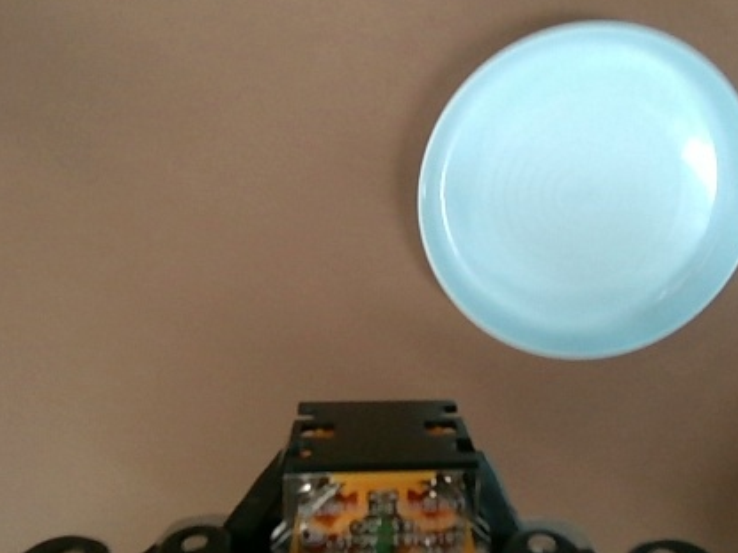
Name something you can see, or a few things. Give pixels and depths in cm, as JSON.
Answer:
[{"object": "blue plate", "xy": [588, 188], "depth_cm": 37.8}, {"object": "orange switch", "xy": [382, 529], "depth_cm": 12.3}]

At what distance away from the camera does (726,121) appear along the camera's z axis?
0.348 meters

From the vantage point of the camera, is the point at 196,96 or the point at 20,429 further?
the point at 20,429

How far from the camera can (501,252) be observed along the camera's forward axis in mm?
394

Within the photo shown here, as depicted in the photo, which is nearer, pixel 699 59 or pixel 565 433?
pixel 699 59

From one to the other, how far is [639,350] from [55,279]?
0.357 m

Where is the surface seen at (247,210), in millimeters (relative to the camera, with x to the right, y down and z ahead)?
(-70, -39, 405)

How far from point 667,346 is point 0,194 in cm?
40.7

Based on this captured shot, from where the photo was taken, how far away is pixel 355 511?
12.4 centimetres

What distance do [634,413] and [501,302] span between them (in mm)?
117

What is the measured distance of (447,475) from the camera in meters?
0.126

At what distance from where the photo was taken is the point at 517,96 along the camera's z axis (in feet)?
1.194

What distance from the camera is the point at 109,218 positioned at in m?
0.414

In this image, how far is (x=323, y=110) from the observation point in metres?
0.382

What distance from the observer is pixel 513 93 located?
0.363 m

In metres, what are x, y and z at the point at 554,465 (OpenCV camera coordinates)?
(0.121, 0.122, 0.442)

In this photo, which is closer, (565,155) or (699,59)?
(699,59)
